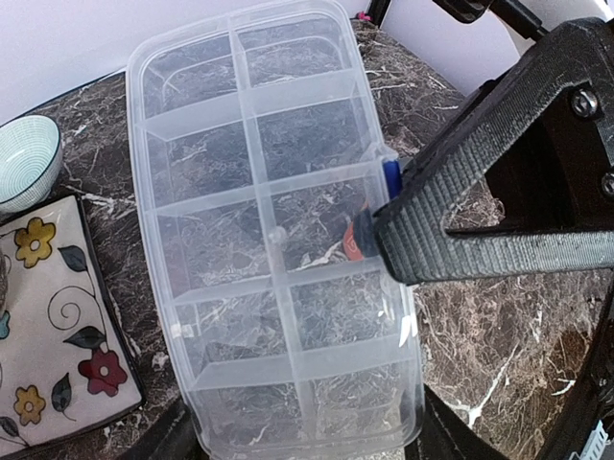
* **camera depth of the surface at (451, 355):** 28.1 centimeters.
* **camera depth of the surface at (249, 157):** 8.0 centimeters.
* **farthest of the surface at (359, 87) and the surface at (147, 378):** The surface at (147, 378).
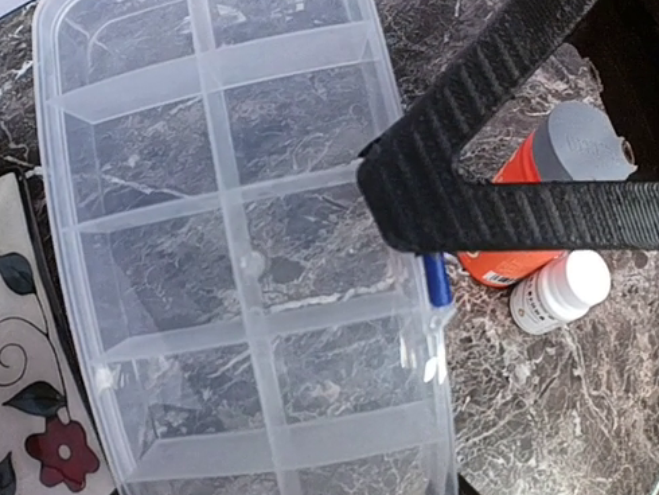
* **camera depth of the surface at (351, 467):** 7.5 centimeters.
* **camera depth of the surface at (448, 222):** 6.8 centimeters.
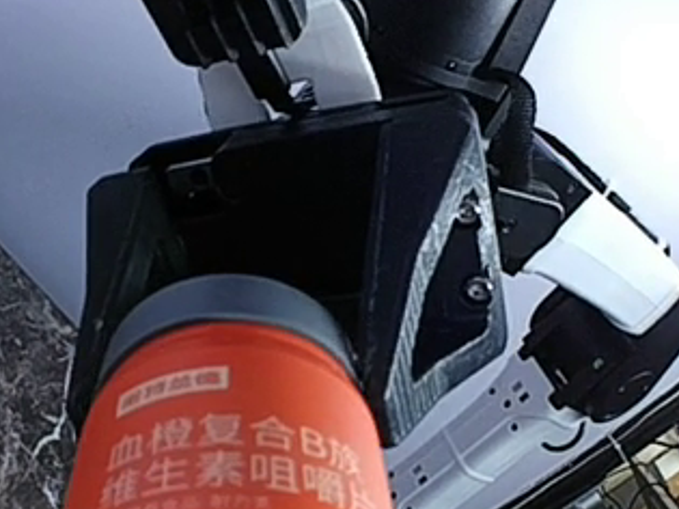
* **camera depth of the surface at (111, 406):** 10.6 centimeters.
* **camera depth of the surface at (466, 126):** 17.3 centimeters.
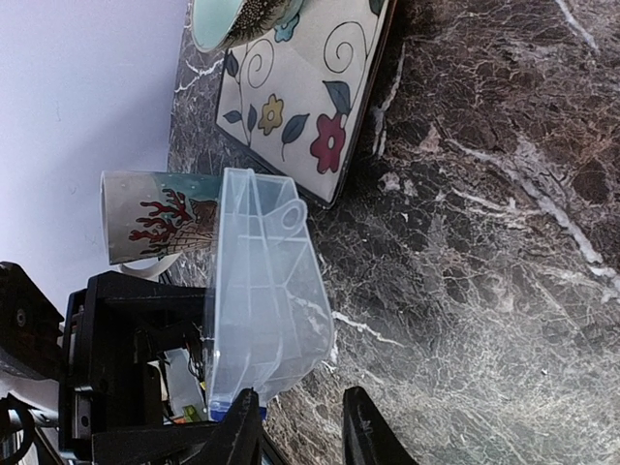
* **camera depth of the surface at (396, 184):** 18.3 centimeters.
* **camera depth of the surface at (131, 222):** 26.3 centimeters.
